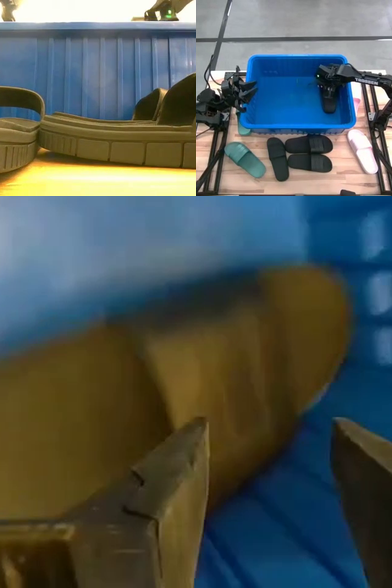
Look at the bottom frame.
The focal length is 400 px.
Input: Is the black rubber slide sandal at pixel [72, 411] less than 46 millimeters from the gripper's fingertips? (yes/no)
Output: No
